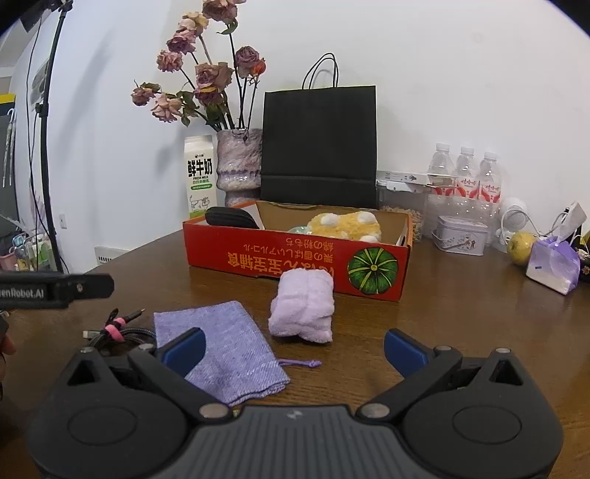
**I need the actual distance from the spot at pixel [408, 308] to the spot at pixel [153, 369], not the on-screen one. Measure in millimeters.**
287

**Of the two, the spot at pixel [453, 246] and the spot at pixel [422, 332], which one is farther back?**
spot at pixel [453, 246]

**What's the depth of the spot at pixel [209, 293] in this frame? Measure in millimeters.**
335

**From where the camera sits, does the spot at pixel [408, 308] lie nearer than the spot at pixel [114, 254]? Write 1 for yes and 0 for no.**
1

